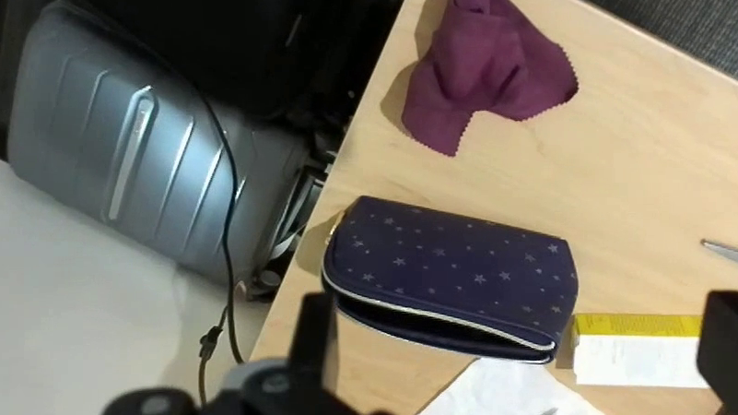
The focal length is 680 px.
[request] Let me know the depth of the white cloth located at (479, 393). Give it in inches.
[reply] 24.1 inches
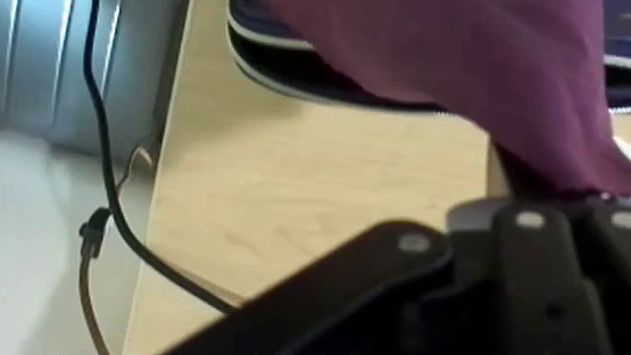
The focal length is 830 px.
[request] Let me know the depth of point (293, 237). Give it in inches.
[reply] 18.9 inches
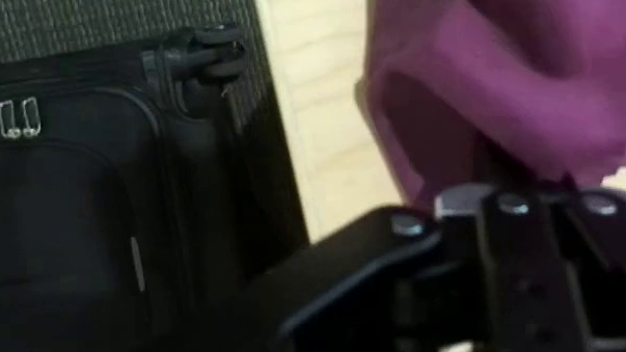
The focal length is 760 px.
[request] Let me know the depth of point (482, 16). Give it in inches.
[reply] 5.7 inches
